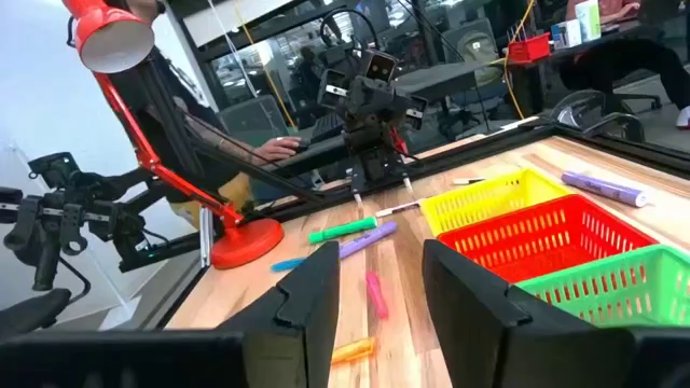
The purple marker at (x=629, y=195) or the orange marker at (x=358, y=349): which is closer to the fingertips of the gripper? Answer: orange marker
Tell me: right or left, which direction moves the gripper away from the yellow basket at (x=504, y=194)? Answer: left
